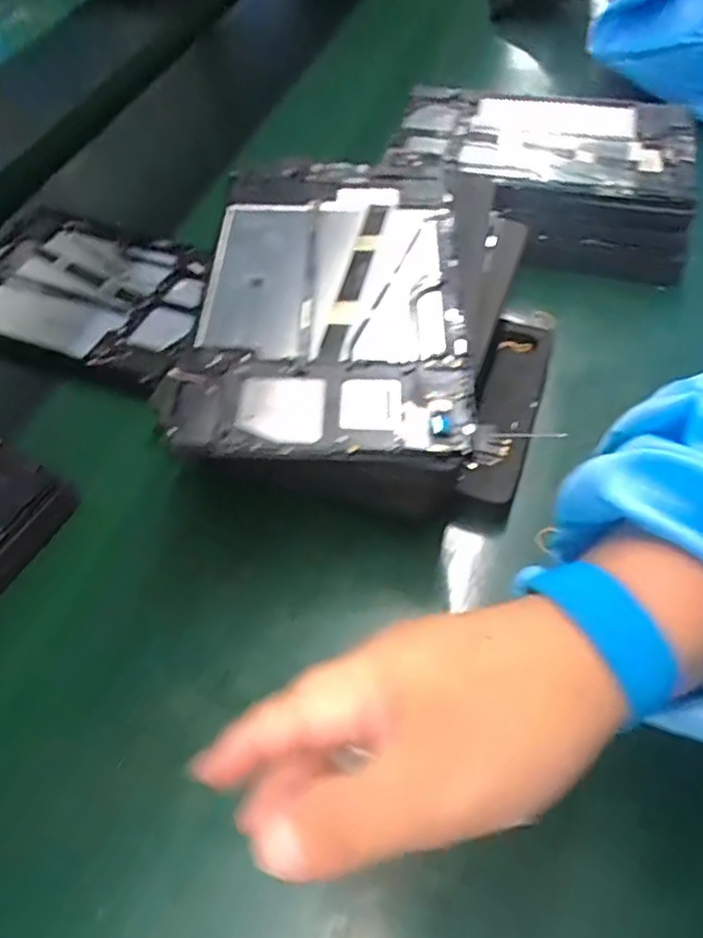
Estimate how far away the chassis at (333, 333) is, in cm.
36.6
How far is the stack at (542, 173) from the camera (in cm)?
54.8
